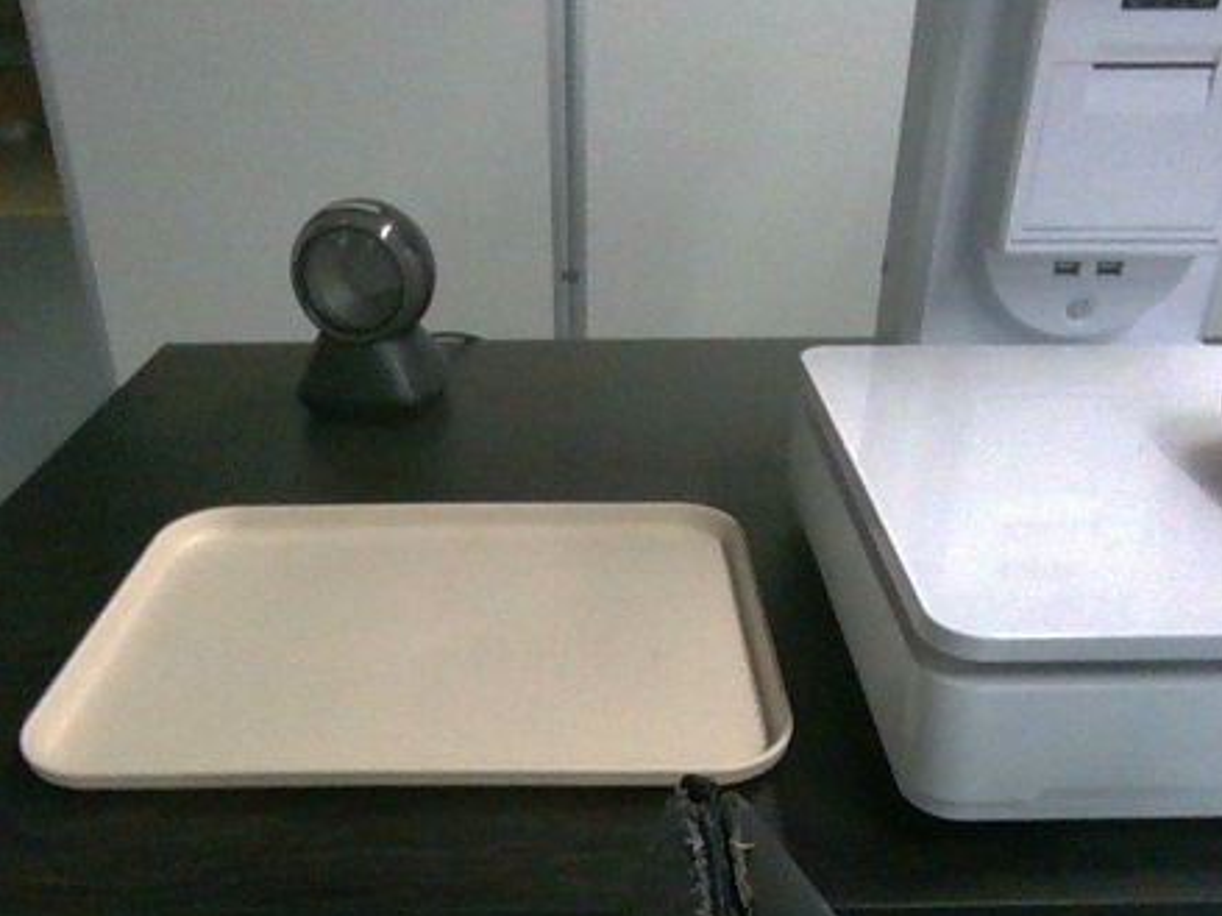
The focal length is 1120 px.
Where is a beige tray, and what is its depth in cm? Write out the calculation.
Location: (368, 641)
Edge pixels: (78, 647), (769, 643)
Size in the image = √((769 - 78)² + (647 - 643)²) = 691 px
Actual size ≈ 29.8 cm
Depth = focal length · actual size / size in the image = 1120 · 29.8 / 691 = 48.3 cm
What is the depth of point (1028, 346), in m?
0.588
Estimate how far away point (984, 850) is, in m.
0.388
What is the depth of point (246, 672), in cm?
48.6
